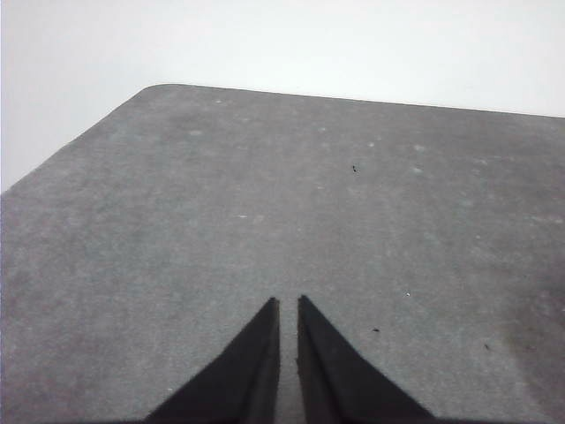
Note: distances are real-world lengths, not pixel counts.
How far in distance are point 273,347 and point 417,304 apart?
22.5cm

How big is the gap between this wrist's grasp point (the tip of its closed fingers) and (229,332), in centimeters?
15.6

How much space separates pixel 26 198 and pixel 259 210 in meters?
0.221

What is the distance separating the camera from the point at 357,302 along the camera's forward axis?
296 millimetres

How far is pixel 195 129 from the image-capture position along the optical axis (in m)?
0.555

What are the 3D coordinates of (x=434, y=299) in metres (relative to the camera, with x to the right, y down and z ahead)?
(0.110, 0.066, 0.305)

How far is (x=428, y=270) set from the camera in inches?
13.08

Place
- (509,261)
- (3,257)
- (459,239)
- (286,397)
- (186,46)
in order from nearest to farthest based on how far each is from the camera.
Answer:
(286,397) → (3,257) → (509,261) → (459,239) → (186,46)

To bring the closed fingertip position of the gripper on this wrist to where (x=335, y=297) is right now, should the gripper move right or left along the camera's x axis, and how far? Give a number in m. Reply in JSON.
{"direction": "right", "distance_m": 0.034}

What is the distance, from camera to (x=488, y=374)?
25.1cm

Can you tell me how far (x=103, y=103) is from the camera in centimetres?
73.7

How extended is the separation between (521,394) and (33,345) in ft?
0.976

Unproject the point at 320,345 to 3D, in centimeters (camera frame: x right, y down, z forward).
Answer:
(0.7, 3.0, 9.1)

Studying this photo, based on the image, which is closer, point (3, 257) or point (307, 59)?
point (3, 257)

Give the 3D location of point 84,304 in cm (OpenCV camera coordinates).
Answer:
(-14.1, 6.3, 27.8)

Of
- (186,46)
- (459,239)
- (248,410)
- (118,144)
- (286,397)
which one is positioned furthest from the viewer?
(186,46)

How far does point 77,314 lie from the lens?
27.0 cm

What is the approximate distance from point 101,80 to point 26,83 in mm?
134

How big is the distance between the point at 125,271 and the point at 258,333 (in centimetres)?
24.1

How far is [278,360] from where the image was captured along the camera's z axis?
11.3cm

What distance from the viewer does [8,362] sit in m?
0.236

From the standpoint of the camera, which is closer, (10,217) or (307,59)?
(10,217)

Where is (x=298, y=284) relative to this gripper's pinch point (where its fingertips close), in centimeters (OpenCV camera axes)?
(0.6, 2.6, 18.4)

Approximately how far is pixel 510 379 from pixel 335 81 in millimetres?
566

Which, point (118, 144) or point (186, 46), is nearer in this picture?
point (118, 144)

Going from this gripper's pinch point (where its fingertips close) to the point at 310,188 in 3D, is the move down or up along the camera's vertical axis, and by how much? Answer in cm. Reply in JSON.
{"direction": "up", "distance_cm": 5.6}

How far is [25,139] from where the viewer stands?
0.775 m
